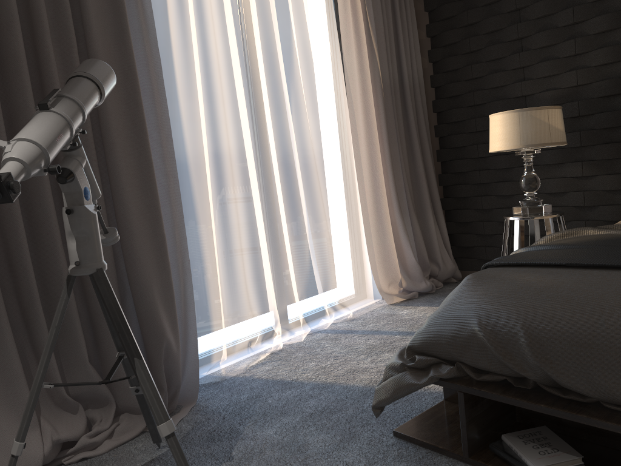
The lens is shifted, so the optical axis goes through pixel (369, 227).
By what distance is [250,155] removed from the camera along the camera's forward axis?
288 cm

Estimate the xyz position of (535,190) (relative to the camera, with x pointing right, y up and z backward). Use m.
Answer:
(1.02, 0.23, -3.28)

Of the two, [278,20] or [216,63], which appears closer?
[216,63]

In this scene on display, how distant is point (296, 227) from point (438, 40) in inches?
80.0

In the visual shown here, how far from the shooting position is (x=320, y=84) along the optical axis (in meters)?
3.51

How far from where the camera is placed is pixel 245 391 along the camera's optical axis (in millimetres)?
2478

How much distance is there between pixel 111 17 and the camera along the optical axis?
2.25 metres

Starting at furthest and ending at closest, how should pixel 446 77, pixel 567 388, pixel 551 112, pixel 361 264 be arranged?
1. pixel 446 77
2. pixel 361 264
3. pixel 551 112
4. pixel 567 388

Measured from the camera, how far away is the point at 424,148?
14.2 ft

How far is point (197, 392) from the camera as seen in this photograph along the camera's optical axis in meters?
2.43

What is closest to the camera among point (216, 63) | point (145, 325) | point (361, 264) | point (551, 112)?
point (145, 325)

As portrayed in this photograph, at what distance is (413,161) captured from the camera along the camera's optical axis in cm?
420

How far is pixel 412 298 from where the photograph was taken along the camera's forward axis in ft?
13.0

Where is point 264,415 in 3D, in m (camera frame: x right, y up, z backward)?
(-0.43, -0.77, -2.20)

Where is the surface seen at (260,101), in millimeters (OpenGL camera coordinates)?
(-603, 700, -2964)

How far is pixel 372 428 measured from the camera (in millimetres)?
2001

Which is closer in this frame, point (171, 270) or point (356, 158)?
point (171, 270)

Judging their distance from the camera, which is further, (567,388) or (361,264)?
(361,264)

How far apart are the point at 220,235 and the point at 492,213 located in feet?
7.11

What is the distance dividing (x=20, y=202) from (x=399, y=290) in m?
2.57

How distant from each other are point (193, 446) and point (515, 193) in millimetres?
2813

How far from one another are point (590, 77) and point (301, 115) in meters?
1.87

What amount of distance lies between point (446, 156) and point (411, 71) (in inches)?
28.8
